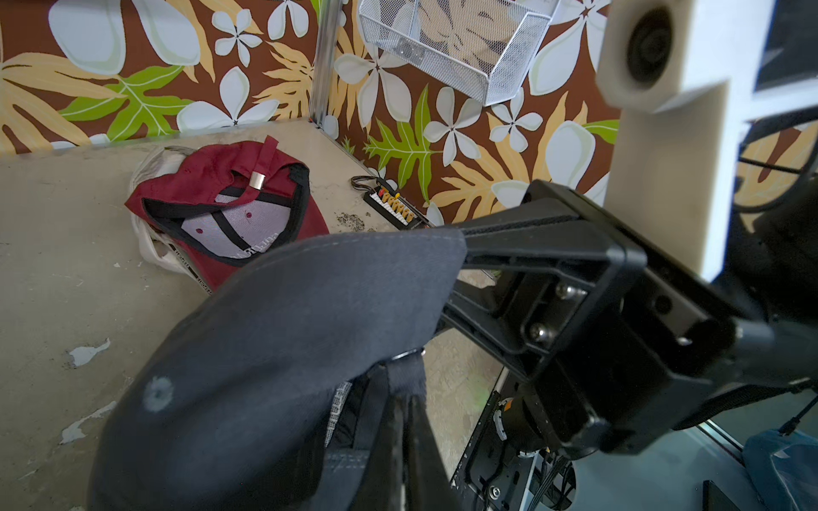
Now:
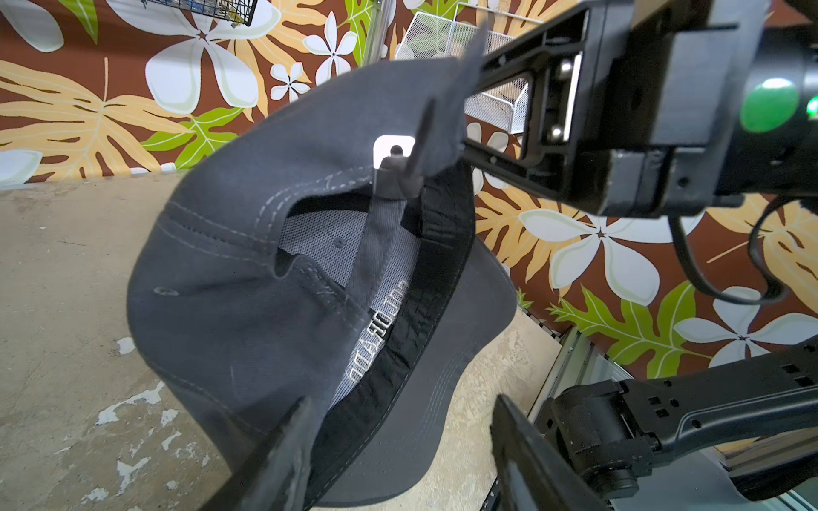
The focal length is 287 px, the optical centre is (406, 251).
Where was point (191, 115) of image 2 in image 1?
[118, 76]
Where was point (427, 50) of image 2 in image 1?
[395, 2]
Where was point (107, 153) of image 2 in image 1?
[16, 126]
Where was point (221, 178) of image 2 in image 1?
moved
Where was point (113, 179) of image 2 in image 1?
[31, 158]
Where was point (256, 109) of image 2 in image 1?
[199, 67]
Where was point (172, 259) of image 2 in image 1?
moved
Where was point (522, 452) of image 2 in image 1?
on the gripper
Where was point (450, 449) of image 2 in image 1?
hidden
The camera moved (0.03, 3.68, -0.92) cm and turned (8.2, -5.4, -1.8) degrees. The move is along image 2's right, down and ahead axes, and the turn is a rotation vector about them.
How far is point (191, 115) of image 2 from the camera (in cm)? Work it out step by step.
Match in image 1: (118, 76)
Lens distortion: small, but non-square pixels can throw off triangulation
Estimated depth ≈ 55.4 cm
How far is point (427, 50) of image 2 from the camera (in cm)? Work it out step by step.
Match in image 1: (395, 2)
Lens distortion: small, but non-square pixels can throw off triangulation
Estimated depth ≈ 64.1 cm
